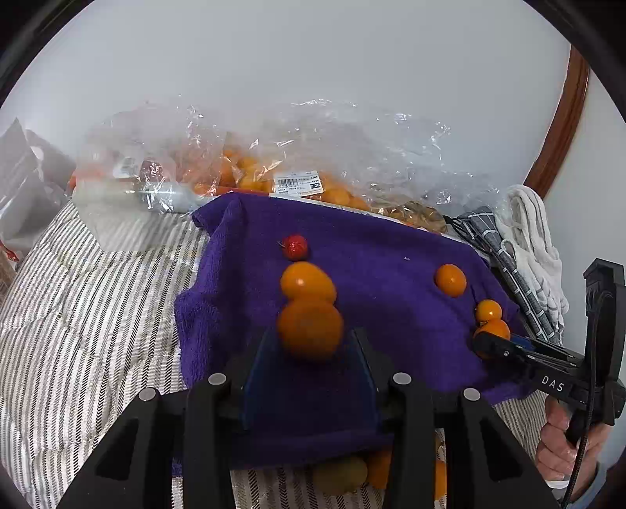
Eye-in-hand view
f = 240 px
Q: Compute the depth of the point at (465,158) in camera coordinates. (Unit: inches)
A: approximately 15.0in
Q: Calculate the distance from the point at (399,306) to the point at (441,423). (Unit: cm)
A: approximately 15.8cm
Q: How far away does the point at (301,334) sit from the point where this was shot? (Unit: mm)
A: approximately 134mm
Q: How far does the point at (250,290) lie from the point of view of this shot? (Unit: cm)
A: approximately 17.8cm
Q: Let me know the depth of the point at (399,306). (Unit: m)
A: approximately 0.212m
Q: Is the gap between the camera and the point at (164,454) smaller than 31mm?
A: no
